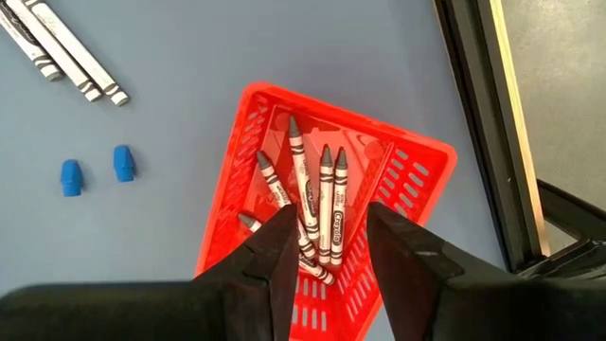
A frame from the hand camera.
the red tray at pixel (422, 180) horizontal offset from tool tip (inches; positive means left):
-2.2
the red tray at pixel (422, 180) depth from viewpoint (inches):
6.8
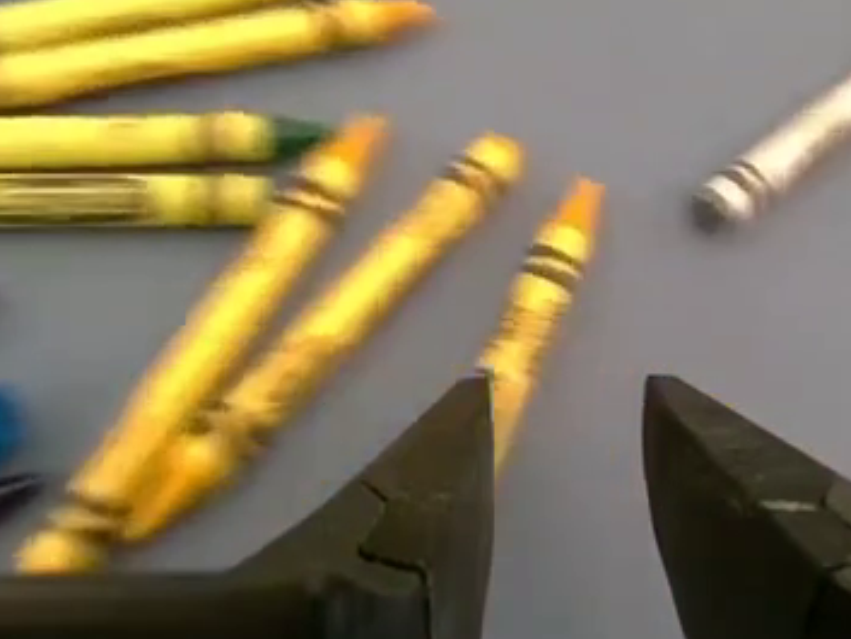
the orange crayon at pixel (541, 297) horizontal offset from tool tip (inches; use signs: + is left):
0.1
the orange crayon at pixel (541, 297) depth from viewpoint (inches):
5.5
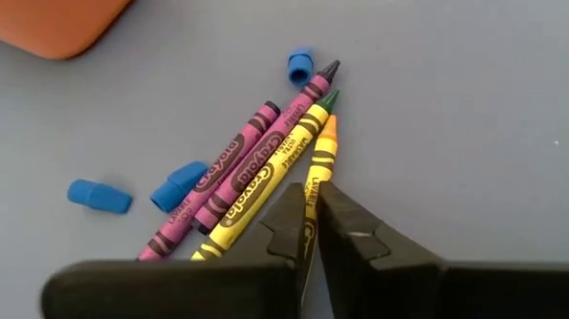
the gold-orange crayon at pixel (323, 142) horizontal offset from tool tip (inches; use signs: + is left):
-0.2
the gold-orange crayon at pixel (323, 142) depth from viewpoint (inches):
4.8
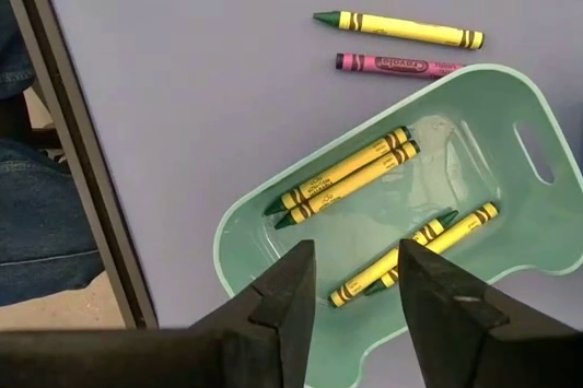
the pale green plastic tray at pixel (547, 219) horizontal offset from tool tip (inches; positive means left):
-3.8
the pale green plastic tray at pixel (547, 219) depth from viewpoint (inches):
6.9
